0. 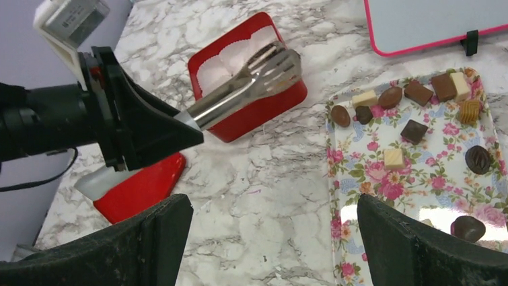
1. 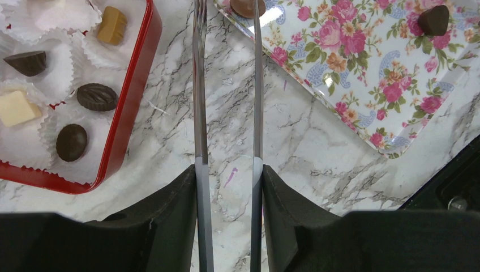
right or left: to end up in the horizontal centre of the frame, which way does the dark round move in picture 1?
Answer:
right
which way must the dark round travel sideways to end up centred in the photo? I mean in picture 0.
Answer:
left
